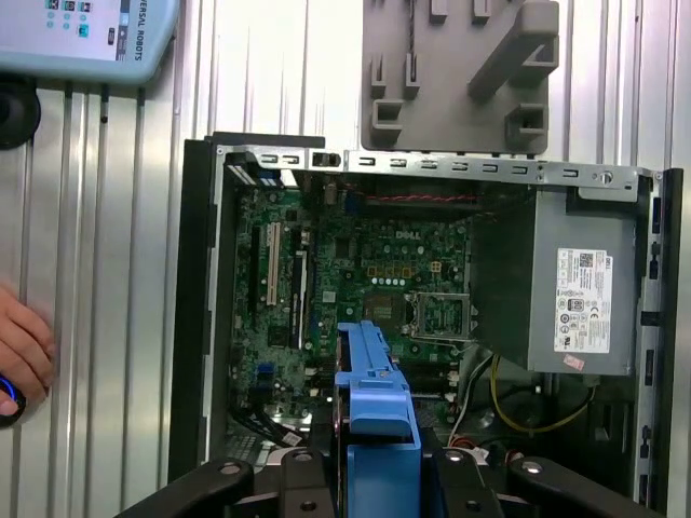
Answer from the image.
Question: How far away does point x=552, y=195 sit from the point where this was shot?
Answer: 32.0 cm

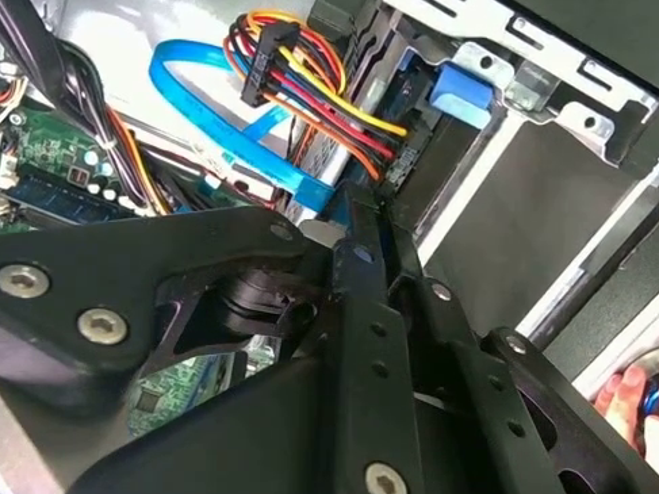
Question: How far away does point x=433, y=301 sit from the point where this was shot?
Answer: 12.2 cm

